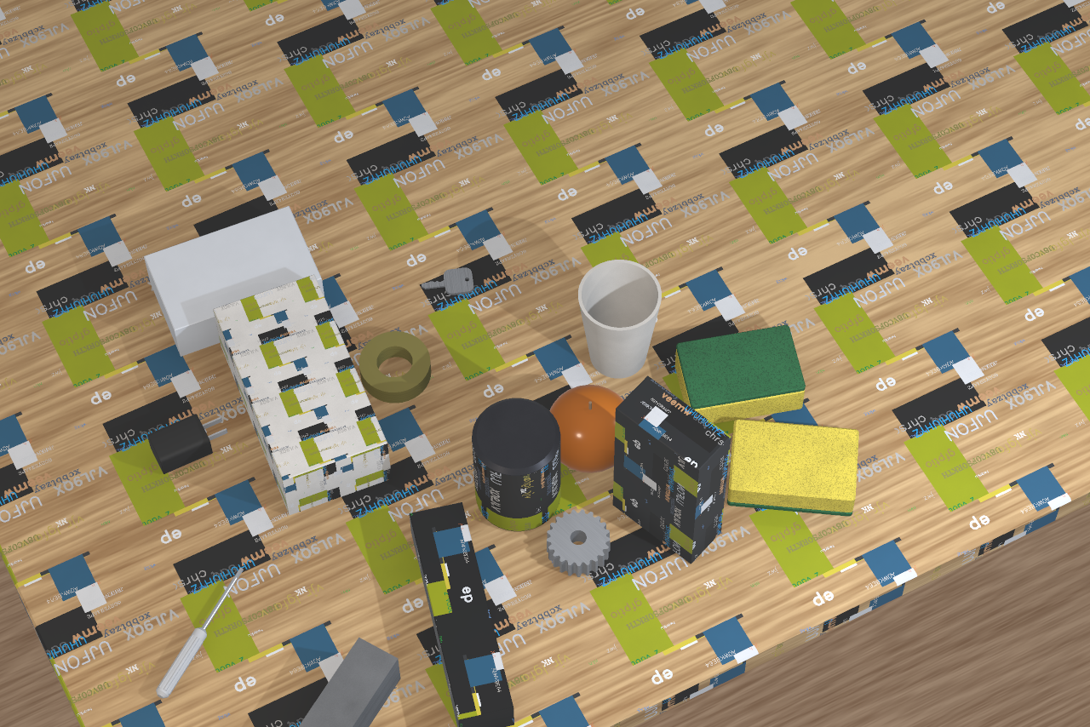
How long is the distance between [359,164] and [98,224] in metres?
0.25

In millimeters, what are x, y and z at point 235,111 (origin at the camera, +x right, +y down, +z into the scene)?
(-293, -239, 2568)

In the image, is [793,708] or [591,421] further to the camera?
[793,708]

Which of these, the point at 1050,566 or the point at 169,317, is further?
the point at 1050,566

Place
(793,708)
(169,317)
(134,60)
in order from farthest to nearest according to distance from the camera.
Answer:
(793,708) > (134,60) > (169,317)

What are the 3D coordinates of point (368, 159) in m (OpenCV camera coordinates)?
(-0.165, -0.191, 2.539)

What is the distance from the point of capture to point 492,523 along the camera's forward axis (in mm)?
2338

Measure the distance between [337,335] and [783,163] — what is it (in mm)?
465

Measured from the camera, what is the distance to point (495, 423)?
226.8cm

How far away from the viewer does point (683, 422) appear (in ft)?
7.21

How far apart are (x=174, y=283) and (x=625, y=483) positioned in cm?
44.9

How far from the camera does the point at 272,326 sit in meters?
2.37

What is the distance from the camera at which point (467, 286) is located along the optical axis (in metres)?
2.46

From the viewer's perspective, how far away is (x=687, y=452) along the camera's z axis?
7.163 feet

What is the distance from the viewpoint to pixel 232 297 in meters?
2.41

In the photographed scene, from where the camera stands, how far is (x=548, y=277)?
2471 mm

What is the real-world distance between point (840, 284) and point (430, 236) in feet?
1.24
